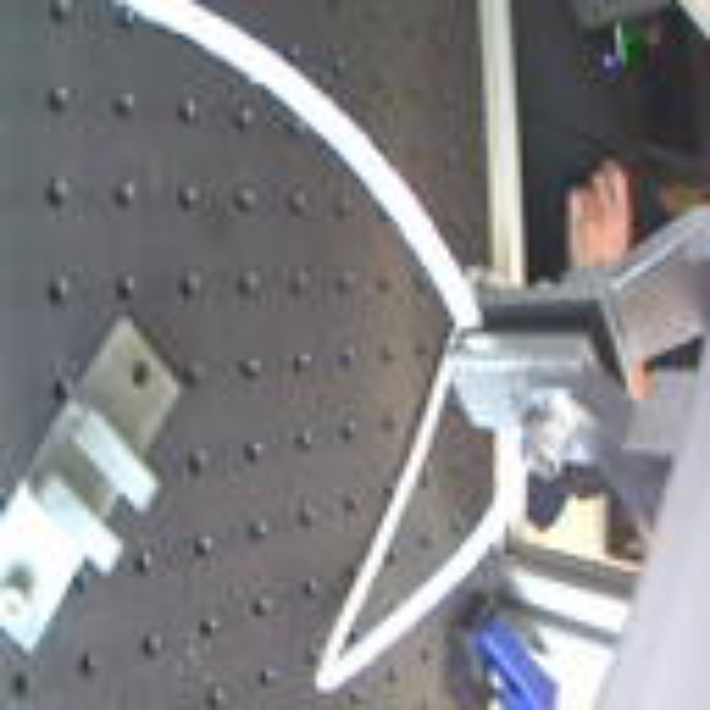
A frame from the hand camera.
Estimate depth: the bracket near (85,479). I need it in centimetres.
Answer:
18.3 cm
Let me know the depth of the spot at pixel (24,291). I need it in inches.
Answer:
6.8 in
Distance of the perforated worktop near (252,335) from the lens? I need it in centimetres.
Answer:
22.9 cm
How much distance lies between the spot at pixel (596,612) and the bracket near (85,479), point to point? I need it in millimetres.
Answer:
267 mm
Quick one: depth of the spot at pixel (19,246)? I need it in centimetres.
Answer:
17.1 cm
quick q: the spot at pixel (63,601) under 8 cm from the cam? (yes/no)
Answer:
no
